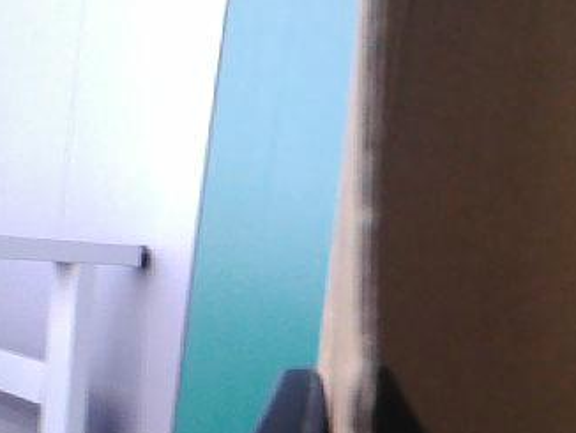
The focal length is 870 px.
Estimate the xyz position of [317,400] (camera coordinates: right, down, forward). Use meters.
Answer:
(0.004, 0.022, 0.106)

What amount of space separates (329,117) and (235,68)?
86 millimetres

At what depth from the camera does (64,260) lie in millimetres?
1872

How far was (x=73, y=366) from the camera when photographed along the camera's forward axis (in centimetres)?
190.7

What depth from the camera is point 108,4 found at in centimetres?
239.1

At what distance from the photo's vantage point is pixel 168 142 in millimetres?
2104

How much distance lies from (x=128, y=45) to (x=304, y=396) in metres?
2.278

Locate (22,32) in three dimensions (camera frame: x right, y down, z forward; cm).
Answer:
(-82.2, -57.1, 275.4)

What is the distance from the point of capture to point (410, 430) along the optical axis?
3.82 inches

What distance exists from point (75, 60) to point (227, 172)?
7.018 feet

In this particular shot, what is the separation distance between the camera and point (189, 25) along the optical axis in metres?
2.097

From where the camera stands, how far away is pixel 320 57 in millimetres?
426

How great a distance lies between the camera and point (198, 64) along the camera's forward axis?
205.3 centimetres

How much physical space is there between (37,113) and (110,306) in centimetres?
72.9

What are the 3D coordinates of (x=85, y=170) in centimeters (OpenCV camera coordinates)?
(-54.1, -12.4, 237.3)

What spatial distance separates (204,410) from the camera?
460 mm

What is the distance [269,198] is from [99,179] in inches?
76.22
